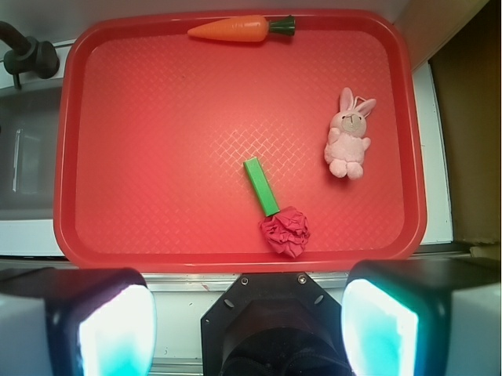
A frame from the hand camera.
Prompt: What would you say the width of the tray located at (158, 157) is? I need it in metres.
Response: Just about 0.275 metres.

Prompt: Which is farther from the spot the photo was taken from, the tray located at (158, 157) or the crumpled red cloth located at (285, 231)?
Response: The tray is farther.

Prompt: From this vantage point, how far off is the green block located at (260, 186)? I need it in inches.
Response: Depth: 10.8 inches.

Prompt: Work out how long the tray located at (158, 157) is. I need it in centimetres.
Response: My estimate is 43.0 centimetres.

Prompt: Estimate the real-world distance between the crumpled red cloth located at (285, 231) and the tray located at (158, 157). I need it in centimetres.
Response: Straight line: 17.1 centimetres.

